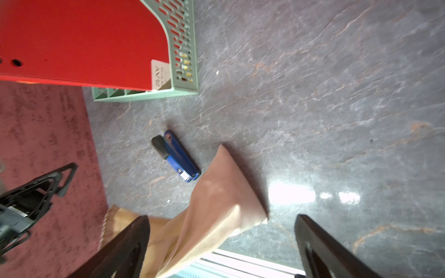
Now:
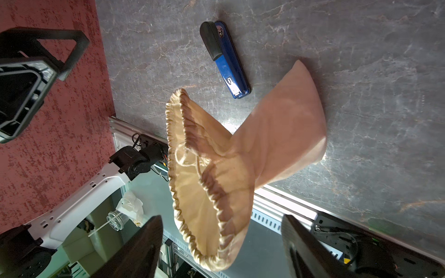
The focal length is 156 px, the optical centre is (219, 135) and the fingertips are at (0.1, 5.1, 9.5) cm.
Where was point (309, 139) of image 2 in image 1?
[218, 212]
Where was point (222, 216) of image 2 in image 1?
out of view
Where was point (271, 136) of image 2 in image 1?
[194, 216]
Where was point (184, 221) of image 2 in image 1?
out of view
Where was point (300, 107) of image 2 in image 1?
[215, 185]
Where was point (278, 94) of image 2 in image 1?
[203, 177]
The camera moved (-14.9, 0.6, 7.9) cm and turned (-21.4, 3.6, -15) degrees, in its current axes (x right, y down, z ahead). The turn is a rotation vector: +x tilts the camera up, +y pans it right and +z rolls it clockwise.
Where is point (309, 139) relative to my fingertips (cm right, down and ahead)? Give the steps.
In image 1: (218, 212)
Lens distortion: small
Without the rotation = (218, 212) rotated by (21.4, -3.6, 15) degrees = (198, 145)
Shift in x = 198 - 309 = -111 px
Pixels from centre = 198 - 219 = -21 px
Depth = (focal length * move right - pixels from centre * move ahead) / shift = (156 * (-14.9) - (-21) * 7.9) / (-111) = (-2324.4 - (-165.9)) / (-111) = -2158.5 / (-111) = 19.4 cm
Right of the camera = (x - centre x) * depth / focal length = (309 - 219) * 19.4 / 156 = 11.2 cm
Down from the camera = (y - centre y) * depth / focal length = (139 - 135) * 19.4 / 156 = 0.5 cm
From the fingertips = (right, down, depth) - fingertips = (11.2, 0.5, 19.4) - (0.1, 5.1, 9.5) = (11.1, -4.6, 9.9) cm
Between the fingers? no
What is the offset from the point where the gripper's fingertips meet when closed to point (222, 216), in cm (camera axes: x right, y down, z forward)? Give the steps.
In image 1: out of view, so can't triangulate
Depth ~ 9.8 cm
Right of the camera ~ 0.2 cm
Down from the camera ~ 4.8 cm
From the fingertips = (right, down, depth) - fingertips = (0.2, 4.8, 9.8) - (0.1, 5.1, 9.5) = (0.1, -0.3, 0.3) cm
Between the fingers? yes
